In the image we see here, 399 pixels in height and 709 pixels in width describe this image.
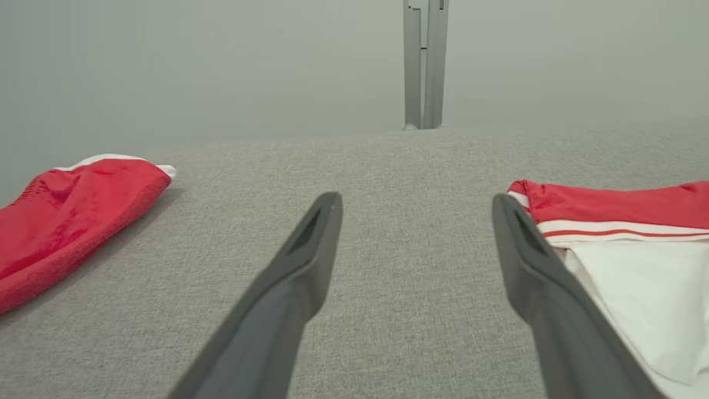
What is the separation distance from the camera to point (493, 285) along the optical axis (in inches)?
9.24

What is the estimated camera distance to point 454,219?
0.951 ft

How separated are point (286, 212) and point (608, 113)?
79.2cm

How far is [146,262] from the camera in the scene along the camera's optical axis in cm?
29.0

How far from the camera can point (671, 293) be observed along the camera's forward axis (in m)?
0.19

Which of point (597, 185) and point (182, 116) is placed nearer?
point (597, 185)

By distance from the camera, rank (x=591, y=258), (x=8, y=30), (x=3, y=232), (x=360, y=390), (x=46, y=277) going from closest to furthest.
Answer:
(x=360, y=390)
(x=591, y=258)
(x=46, y=277)
(x=3, y=232)
(x=8, y=30)

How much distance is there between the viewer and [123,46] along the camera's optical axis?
2.289 ft

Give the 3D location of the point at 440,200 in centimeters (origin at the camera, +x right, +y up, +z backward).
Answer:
(7.3, -0.1, -31.3)

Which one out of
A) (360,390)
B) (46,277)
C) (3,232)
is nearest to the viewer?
(360,390)

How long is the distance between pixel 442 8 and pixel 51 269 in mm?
655

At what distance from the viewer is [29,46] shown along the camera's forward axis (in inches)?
27.30

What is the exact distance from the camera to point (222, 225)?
31.6cm

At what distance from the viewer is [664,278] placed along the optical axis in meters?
0.20

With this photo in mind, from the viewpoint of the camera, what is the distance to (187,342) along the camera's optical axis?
0.757ft

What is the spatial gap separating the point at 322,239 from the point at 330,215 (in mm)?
10

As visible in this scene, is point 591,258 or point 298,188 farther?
point 298,188

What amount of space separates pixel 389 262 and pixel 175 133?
67.4 centimetres

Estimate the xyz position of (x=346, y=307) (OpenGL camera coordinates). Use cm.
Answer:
(-0.4, -6.6, -23.6)

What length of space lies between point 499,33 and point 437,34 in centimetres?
11.9

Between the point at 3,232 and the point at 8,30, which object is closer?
the point at 3,232

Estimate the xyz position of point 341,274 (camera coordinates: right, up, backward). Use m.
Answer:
(-0.008, -0.050, -0.258)

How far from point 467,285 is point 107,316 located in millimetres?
227
